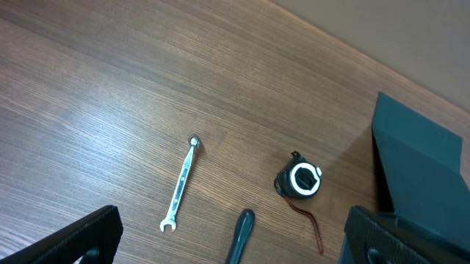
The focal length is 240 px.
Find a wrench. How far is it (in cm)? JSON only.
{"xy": [169, 221], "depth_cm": 30.4}
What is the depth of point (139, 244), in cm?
29.2
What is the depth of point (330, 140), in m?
0.399
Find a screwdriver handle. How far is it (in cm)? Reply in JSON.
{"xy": [245, 222], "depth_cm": 31.4}
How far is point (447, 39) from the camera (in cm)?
39.7
